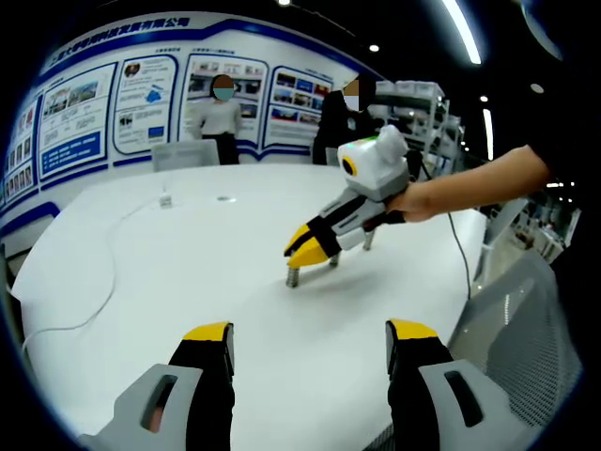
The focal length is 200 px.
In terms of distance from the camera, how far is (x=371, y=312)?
24.0 centimetres

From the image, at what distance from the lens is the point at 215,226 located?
0.387 m

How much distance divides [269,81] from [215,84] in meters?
0.695

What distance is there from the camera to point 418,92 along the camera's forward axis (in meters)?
1.677

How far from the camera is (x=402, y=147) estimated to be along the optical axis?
0.181 m

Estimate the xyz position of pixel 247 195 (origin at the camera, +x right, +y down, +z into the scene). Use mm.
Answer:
(-179, -105, 584)

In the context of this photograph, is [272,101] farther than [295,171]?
Yes

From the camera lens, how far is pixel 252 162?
2259mm

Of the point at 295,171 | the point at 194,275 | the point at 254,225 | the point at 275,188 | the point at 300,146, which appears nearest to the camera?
the point at 194,275

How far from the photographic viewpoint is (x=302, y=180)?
0.858m

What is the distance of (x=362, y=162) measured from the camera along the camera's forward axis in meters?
0.199

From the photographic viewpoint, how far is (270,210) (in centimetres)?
50.2

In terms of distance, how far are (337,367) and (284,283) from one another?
14.1 cm

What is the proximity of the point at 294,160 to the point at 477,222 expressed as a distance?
2290mm

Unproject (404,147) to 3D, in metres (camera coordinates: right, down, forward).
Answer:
(0.105, -0.089, 0.182)

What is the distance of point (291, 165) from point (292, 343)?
1.169 m

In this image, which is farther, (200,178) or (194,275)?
(200,178)

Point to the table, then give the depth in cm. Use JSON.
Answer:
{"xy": [141, 254], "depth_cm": 26.0}
